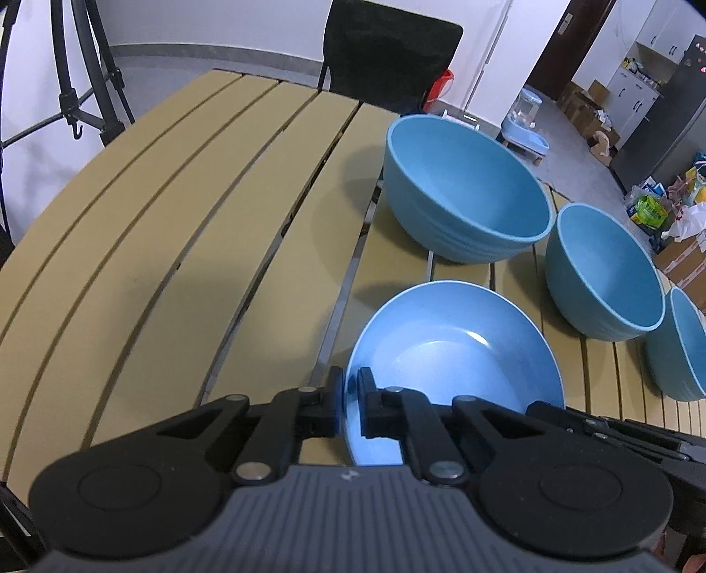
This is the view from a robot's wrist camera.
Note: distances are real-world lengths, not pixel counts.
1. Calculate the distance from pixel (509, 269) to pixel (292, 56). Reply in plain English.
About 68.8 inches.
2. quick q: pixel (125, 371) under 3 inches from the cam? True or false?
False
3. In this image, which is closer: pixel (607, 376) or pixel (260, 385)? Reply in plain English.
I'd say pixel (260, 385).
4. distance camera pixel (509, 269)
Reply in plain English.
11.0 inches from the camera.
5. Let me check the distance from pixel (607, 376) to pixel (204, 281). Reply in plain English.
About 14.4 inches, straight-line.
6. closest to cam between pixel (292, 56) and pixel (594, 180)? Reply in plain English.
Pixel (292, 56), it seems.
